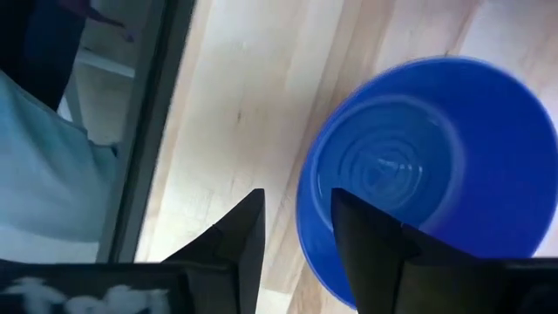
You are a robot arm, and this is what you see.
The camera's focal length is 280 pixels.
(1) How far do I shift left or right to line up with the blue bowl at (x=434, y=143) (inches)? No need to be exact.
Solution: 3 inches to the right.
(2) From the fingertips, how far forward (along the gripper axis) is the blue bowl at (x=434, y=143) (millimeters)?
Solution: 59 millimeters.
